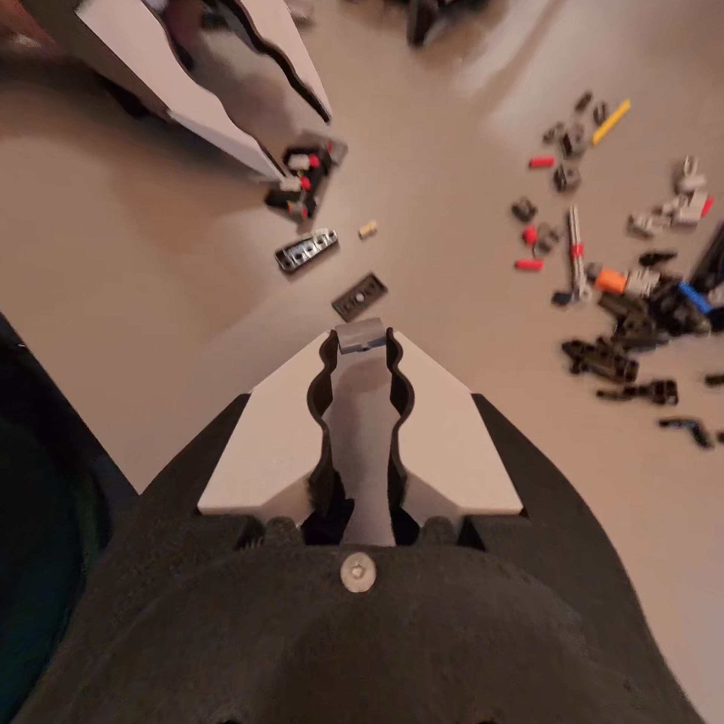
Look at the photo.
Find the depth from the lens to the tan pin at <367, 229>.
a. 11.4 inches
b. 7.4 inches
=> b
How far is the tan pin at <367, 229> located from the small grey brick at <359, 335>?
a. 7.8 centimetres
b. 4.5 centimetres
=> a
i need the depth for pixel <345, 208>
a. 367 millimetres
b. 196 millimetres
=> b
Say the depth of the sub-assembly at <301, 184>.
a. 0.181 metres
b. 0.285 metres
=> a
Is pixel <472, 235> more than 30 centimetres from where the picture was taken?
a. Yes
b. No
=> b
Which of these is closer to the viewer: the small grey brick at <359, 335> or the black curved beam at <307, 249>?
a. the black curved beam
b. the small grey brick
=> b
